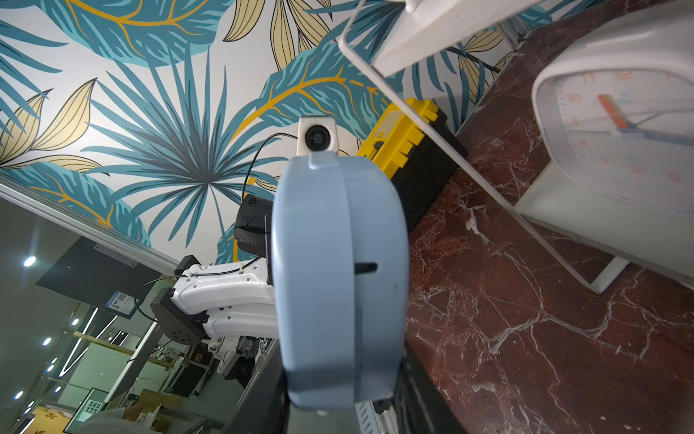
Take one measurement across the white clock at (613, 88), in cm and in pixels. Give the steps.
True size ≈ 9.8 cm
Edge pixels: (613, 20), (613, 196)
Size in the image = 196 − 20 = 176 px
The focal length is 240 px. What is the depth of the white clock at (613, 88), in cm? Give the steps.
Distance from the camera = focal length × true size / size in the image = 240 × 9.8 / 176 = 13.4 cm
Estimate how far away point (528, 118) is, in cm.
46.8
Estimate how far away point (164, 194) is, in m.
0.621
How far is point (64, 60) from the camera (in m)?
0.501
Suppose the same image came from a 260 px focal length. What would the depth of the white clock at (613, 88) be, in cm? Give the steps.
Distance from the camera = focal length × true size / size in the image = 260 × 9.8 / 176 = 14.5 cm
